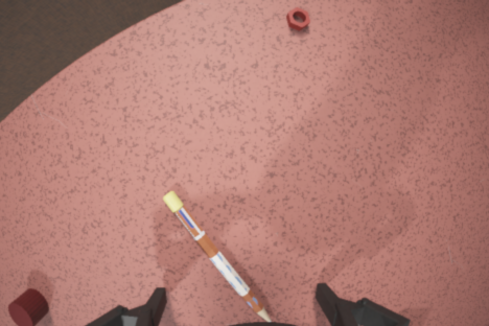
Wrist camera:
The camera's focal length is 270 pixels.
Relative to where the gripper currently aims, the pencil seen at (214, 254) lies 17 millimeters to the left and 30 millimeters up.
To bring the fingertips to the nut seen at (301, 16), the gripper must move 37 millimeters to the right, 179 millimeters up and 4 millimeters forward.
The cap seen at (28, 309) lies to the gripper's left.
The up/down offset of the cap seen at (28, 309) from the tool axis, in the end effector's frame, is 21 millimeters down.
